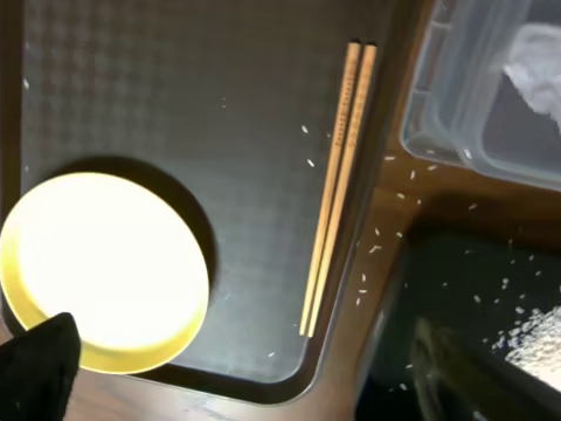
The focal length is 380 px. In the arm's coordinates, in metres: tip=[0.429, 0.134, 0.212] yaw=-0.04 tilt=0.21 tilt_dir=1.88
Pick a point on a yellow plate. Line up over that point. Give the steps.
Yellow plate: pixel (102, 261)
Going straight down, the gripper lands at: (262, 190)
Offset right in the image ≈ -0.139 m
Offset up in the image ≈ -0.067 m
Image right, in the arm's axes = (cos(yaw), sin(yaw)) = (cos(-0.04), sin(-0.04)) = (0.999, -0.040)
Image up, in the arm's axes = (-sin(yaw), cos(yaw)) = (0.040, 0.999)
Move = offset right * image right + offset up * image up = -0.139 * (0.999, -0.040) + (-0.067) * (0.040, 0.999) = (-0.142, -0.061) m
Target = tip + move = (0.429, 0.134) + (-0.142, -0.061) = (0.287, 0.073) m
Distance to move = sqrt((-0.142)^2 + (-0.061)^2) = 0.155 m
Lined up before the move (within 0.02 m)? 0.155 >= 0.02, so no
